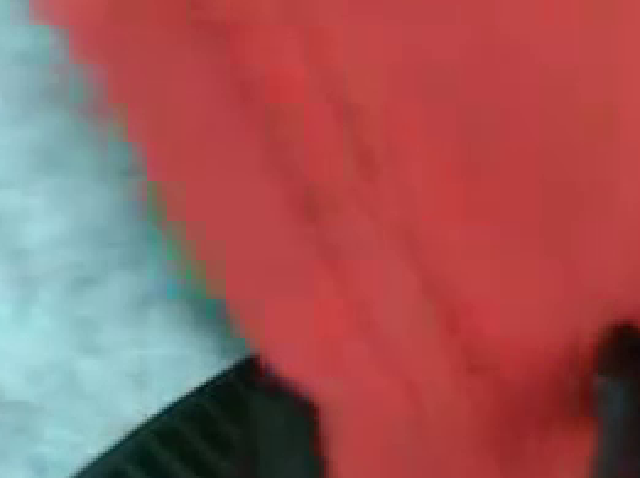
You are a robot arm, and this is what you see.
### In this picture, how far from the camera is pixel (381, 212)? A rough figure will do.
That's 13 centimetres.

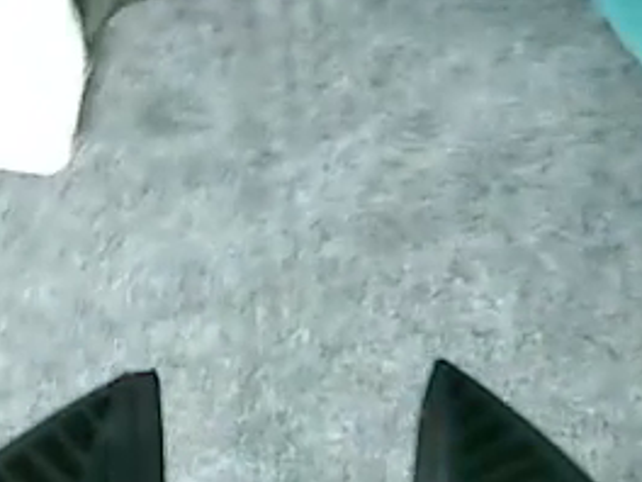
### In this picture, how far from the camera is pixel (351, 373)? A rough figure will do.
That's 22 centimetres.

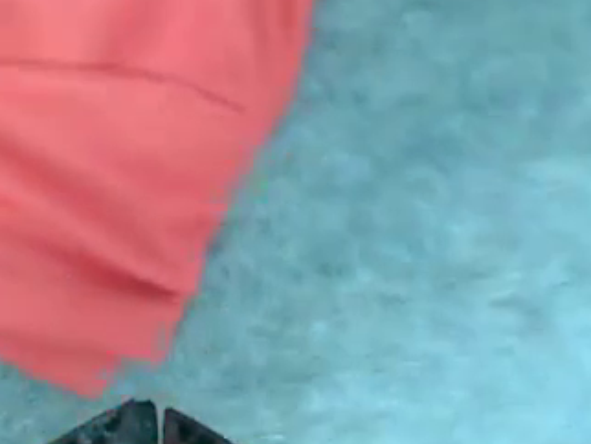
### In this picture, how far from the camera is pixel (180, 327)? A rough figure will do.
That's 25 centimetres.

